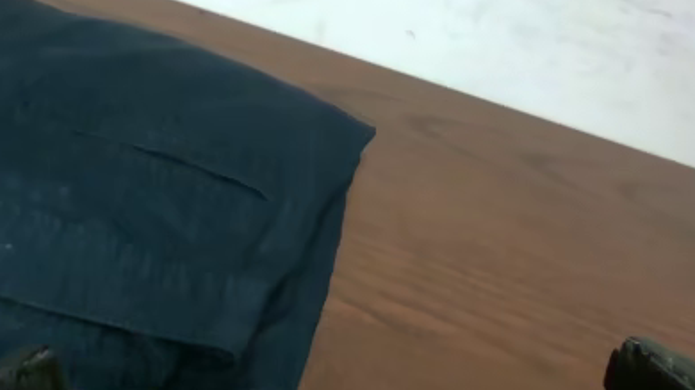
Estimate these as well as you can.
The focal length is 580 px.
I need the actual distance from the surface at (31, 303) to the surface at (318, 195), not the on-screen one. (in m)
About 0.156 m.
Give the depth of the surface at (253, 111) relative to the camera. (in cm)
About 35.8 cm.
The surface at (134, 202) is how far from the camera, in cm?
About 27.8 cm.
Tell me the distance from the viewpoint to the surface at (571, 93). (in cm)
About 58.6 cm.
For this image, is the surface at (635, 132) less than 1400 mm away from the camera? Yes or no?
Yes.
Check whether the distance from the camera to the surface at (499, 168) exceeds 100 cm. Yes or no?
No.
